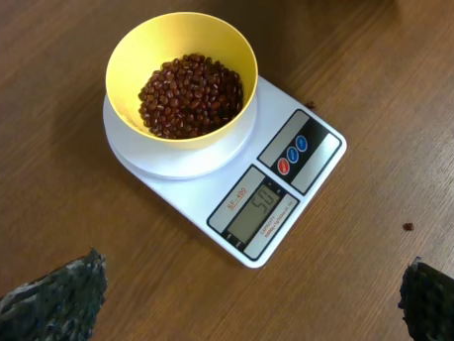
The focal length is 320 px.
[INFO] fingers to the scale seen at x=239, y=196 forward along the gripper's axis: 0.174 m
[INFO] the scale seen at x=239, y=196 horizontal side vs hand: Left
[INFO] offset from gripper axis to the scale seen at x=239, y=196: 0.016 m to the left and 0.081 m down
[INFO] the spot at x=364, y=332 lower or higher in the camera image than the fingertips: Lower
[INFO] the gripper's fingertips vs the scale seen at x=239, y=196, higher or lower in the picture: Lower
